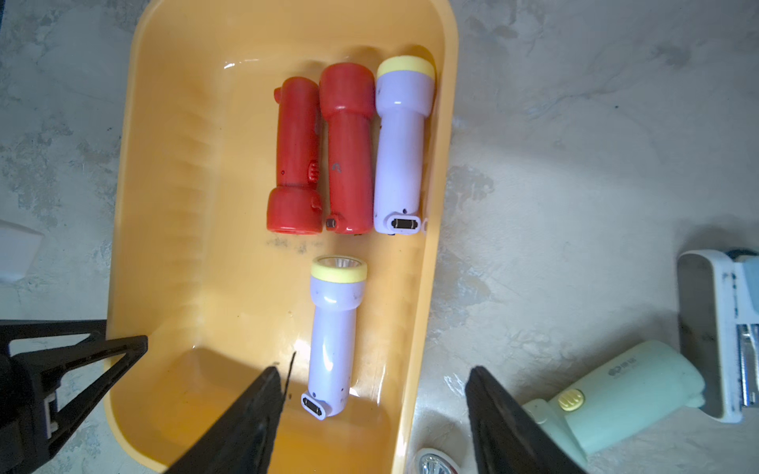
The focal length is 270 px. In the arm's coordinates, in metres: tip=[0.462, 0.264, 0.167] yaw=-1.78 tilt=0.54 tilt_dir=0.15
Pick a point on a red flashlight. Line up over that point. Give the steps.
Red flashlight: pixel (294, 157)
Going straight down, the gripper lands at: (409, 303)
Gap right in the image ≈ -0.092 m
Gap up in the image ≈ 0.113 m
Image right, in the arm's axes = (cos(yaw), sin(yaw)) = (cos(-1.78), sin(-1.78)) = (-0.208, -0.978)
Image up, in the arm's axes = (-sin(yaw), cos(yaw)) = (0.978, -0.208)
Move = gap right × image right + gap up × image up = -0.092 × (-0.208, -0.978) + 0.113 × (0.978, -0.208) = (0.130, 0.066) m
Target = tip + move = (0.462, 0.264) + (0.130, 0.066) = (0.592, 0.330) m
Distance to move = √(0.130² + 0.066²) = 0.146 m
Lined up to begin with (within 0.02 m)? 0.146 ≥ 0.02, so no
